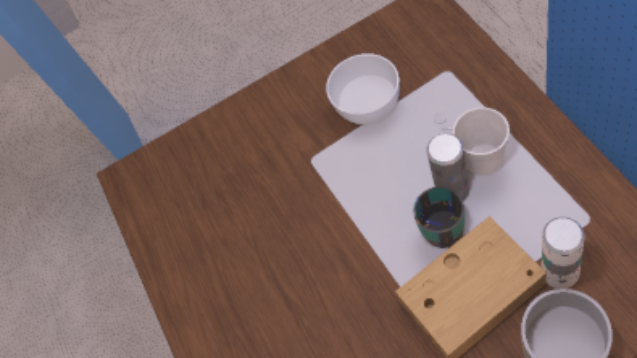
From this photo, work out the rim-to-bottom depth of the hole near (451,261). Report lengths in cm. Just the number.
1.4
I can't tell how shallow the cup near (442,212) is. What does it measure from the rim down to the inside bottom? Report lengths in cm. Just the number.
6.5
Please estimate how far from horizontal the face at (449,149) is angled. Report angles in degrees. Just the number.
1
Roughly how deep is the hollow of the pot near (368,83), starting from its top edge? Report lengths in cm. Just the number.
4.5
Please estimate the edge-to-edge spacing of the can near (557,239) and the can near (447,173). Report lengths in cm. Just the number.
15.3
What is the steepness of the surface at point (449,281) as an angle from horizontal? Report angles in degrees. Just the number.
0
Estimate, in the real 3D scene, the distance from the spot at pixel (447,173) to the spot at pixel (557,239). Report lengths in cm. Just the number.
18.8
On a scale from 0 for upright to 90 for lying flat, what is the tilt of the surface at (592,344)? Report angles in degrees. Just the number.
90
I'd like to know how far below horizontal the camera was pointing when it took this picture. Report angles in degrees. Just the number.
58
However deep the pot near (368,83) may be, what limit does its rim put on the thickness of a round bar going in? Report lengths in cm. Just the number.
11.8
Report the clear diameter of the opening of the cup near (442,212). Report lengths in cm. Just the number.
6.8
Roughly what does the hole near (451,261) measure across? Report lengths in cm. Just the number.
2.4
